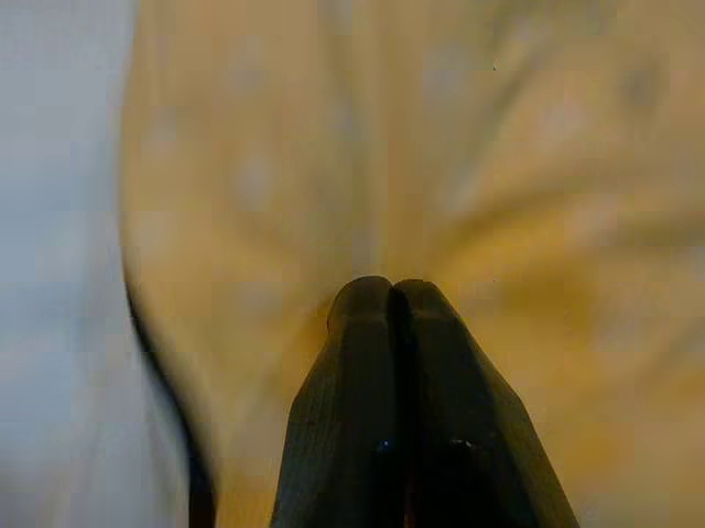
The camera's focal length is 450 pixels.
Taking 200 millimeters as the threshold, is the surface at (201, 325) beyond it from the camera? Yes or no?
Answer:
no
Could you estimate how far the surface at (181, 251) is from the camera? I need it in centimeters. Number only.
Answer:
10.5
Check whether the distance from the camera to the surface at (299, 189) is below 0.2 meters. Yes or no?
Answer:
yes
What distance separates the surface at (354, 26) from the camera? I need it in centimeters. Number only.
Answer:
10.5
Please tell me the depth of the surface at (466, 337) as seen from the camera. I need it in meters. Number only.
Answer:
0.074
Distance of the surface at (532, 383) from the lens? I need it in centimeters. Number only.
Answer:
9.7
